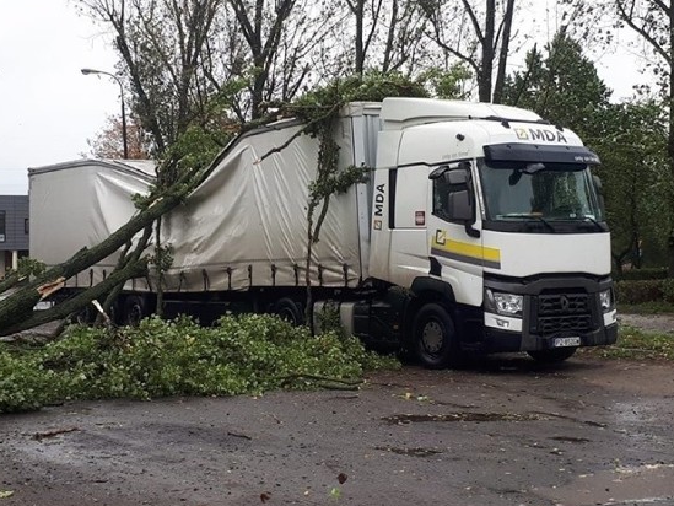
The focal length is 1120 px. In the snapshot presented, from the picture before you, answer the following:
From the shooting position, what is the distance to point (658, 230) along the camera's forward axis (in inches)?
1237

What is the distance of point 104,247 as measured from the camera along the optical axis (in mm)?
18609

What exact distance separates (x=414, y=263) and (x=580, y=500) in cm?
788

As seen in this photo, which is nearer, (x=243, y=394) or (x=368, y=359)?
(x=243, y=394)

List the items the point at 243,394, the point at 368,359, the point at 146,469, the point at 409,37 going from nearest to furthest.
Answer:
the point at 146,469, the point at 243,394, the point at 368,359, the point at 409,37

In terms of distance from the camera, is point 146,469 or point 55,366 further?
point 55,366

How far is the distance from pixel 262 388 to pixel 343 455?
4275 mm

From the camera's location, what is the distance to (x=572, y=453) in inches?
370

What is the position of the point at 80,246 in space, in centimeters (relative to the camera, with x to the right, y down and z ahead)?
(-524, -14, 2269)

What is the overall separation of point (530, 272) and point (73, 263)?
25.2 feet

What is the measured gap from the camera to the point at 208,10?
1283 inches

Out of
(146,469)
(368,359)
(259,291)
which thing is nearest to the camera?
(146,469)

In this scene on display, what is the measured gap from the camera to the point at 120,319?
73.3ft

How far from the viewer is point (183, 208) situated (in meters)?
19.5

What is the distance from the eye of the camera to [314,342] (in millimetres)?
15285

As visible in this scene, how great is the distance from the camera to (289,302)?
17702 mm

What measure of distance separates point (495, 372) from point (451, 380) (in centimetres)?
107

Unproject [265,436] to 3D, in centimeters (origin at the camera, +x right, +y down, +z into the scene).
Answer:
(-65, 166, 1017)

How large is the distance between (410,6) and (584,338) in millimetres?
18209

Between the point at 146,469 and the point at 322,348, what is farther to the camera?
the point at 322,348

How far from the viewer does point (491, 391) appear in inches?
528

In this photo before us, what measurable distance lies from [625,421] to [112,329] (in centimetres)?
636

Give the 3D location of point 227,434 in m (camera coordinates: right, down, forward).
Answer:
(-1.00, 1.66, 10.29)
